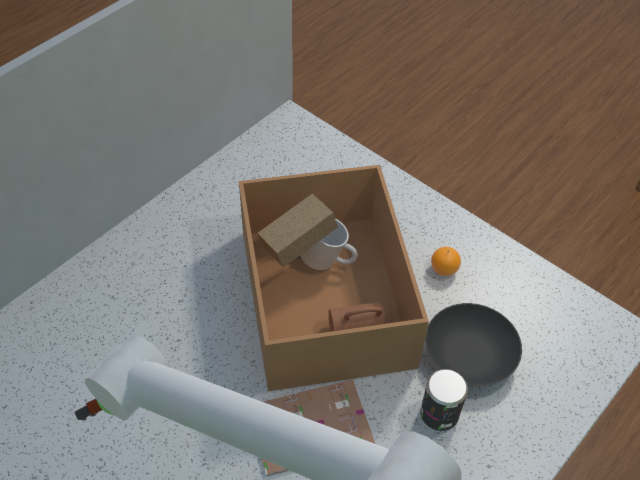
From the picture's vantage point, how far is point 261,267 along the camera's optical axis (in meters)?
1.774

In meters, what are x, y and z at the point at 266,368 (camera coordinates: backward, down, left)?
(-1.522, 0.237, 0.099)

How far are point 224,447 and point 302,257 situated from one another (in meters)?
0.437

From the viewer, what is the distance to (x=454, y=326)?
1680 mm

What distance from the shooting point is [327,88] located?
337.4cm

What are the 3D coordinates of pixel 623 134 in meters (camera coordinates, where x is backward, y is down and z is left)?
(-3.239, -0.415, -1.193)

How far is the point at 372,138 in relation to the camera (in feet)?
10.488

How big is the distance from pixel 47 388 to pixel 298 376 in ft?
1.590

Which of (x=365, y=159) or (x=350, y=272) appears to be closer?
(x=350, y=272)

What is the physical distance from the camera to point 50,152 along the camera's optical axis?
156.5 centimetres

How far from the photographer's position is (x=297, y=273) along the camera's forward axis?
5.794ft

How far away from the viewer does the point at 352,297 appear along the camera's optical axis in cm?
173.0

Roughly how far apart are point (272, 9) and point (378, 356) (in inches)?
32.49

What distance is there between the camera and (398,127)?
10.624ft

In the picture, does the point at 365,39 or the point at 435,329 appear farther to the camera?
the point at 365,39

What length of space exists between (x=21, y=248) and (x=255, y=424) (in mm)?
948

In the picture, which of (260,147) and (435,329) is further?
(260,147)
